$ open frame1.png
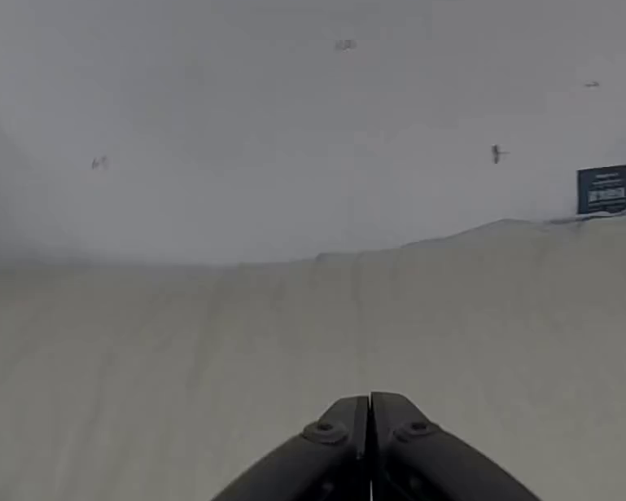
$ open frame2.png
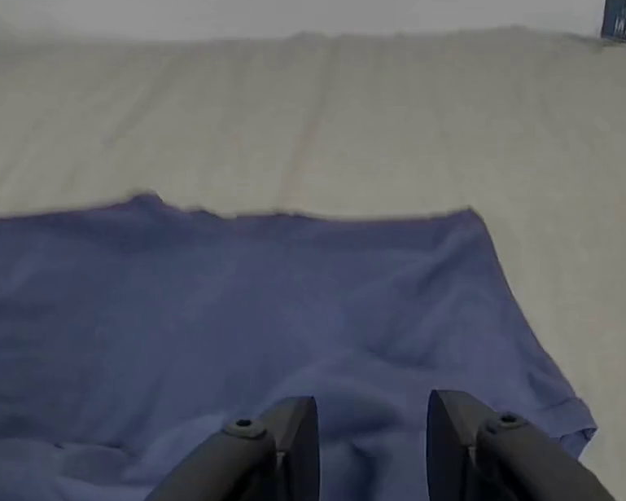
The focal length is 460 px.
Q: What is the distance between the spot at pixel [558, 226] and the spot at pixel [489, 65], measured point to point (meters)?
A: 0.401
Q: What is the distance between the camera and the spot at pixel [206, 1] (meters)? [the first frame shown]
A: 0.952
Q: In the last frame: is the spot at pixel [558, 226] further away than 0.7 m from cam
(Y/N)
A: N.
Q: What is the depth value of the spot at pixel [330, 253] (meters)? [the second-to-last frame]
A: 1.092
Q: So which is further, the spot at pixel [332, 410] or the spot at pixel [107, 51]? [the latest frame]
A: spot at pixel [107, 51]
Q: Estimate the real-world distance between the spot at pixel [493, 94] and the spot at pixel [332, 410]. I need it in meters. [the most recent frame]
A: 0.462
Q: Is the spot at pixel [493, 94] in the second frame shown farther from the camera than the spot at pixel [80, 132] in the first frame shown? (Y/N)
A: N.
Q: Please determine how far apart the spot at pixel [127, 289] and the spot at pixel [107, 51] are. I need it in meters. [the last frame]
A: 0.763
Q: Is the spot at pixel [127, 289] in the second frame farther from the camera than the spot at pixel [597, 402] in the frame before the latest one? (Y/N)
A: N.
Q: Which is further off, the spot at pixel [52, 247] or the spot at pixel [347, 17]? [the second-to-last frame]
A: spot at pixel [52, 247]
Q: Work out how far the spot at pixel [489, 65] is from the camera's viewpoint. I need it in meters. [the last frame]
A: 0.620
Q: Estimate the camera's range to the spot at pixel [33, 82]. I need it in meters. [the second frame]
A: 0.709
